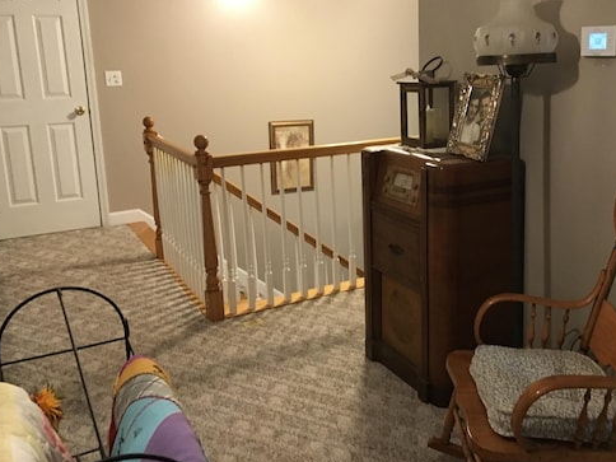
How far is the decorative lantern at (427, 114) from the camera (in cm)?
275.0
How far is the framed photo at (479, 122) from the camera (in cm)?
248.4
